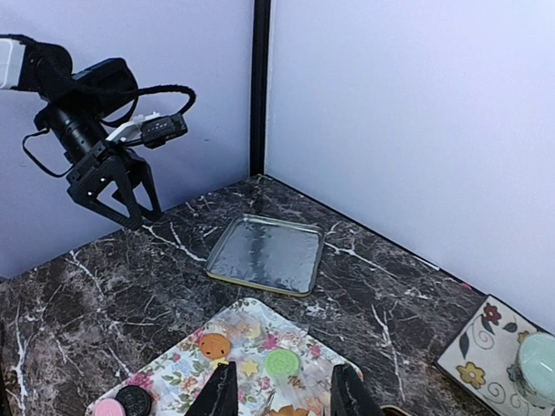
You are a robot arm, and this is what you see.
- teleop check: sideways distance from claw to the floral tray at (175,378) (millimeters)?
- 137mm left or so.
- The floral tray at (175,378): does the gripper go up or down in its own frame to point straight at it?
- The gripper should go down.
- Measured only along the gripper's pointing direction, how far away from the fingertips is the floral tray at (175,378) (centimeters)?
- 16cm.
